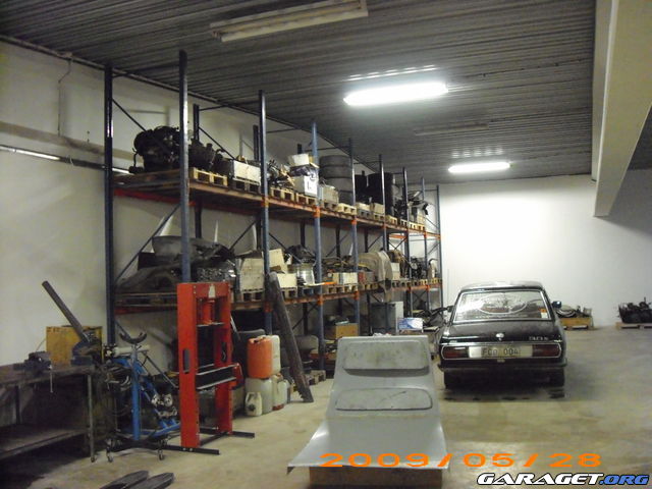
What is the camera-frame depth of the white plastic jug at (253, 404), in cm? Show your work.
Opposite edges: (253, 392), (253, 416)
Actual span parallel to the image plane ≈ 28.8 cm
Span in pixels = 416 − 392 = 24 px
Focal length ≈ 700 px
Distance = focal length × actual span / span in pixels = 700 × 28.8 / 24 = 840.0 cm
